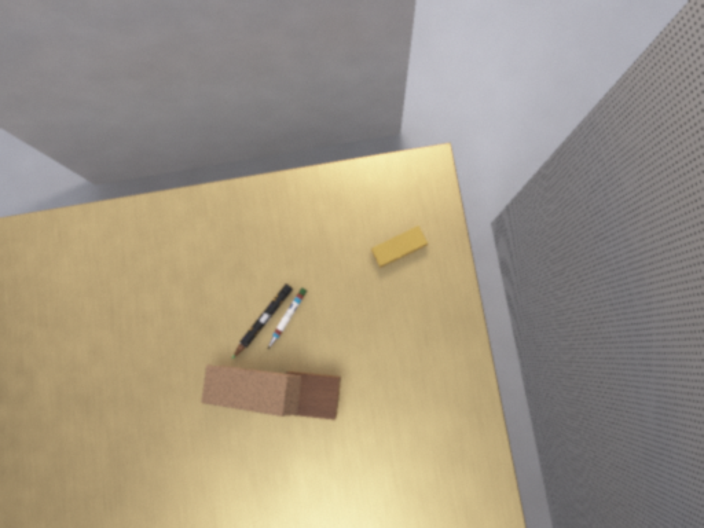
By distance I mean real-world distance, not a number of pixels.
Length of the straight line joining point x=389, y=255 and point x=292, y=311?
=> approx. 6.1 inches
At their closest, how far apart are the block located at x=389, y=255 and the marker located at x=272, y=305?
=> approx. 4.8 inches
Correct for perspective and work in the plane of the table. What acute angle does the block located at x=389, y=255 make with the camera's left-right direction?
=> approx. 26°
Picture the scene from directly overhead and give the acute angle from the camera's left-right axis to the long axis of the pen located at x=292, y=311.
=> approx. 59°
